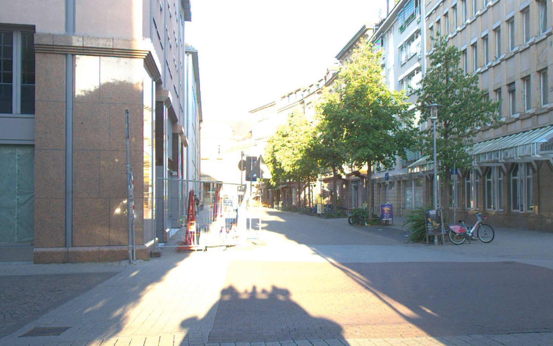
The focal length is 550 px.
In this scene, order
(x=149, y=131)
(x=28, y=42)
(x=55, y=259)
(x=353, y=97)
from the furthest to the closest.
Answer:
1. (x=353, y=97)
2. (x=28, y=42)
3. (x=149, y=131)
4. (x=55, y=259)

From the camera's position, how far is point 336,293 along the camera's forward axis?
30.6 ft

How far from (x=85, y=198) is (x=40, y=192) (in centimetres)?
106

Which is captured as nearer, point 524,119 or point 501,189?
point 524,119

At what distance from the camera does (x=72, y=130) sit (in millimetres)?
14111

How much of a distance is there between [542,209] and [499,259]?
1093cm

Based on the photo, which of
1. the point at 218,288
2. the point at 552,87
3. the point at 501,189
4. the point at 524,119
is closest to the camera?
the point at 218,288

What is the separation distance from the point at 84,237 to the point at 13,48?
692 centimetres

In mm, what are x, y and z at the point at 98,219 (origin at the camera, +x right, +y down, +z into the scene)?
(-4511, 1114, 14166)

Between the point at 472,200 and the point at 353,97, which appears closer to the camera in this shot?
the point at 472,200

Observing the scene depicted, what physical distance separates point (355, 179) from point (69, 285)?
5358cm

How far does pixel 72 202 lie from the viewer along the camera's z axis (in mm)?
14023

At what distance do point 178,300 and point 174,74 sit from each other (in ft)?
66.3

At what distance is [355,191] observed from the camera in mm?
62703

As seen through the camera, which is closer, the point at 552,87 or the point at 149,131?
the point at 149,131

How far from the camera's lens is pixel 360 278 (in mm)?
11083

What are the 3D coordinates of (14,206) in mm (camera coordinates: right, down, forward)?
(-6645, 817, 14184)

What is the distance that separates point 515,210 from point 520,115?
441 centimetres

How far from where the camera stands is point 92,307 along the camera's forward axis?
339 inches

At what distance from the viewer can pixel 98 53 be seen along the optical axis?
14.3m

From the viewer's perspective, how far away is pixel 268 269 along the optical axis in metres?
12.4

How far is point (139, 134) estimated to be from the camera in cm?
1449

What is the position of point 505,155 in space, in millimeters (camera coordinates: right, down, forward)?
(10098, -758, 24330)
